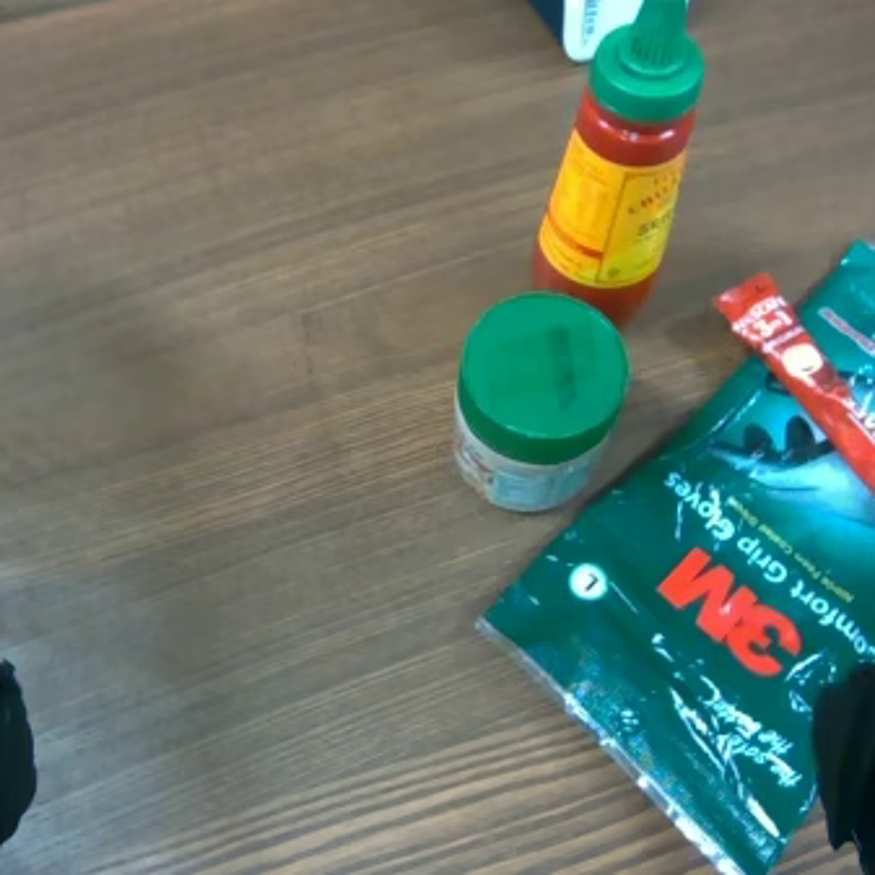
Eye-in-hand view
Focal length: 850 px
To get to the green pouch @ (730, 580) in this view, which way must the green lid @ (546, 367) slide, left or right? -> Right.
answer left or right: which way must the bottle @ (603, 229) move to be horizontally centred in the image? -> Left.
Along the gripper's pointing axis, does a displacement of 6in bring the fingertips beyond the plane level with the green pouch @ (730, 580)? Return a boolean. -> False
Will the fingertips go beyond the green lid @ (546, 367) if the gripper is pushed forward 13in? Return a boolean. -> True
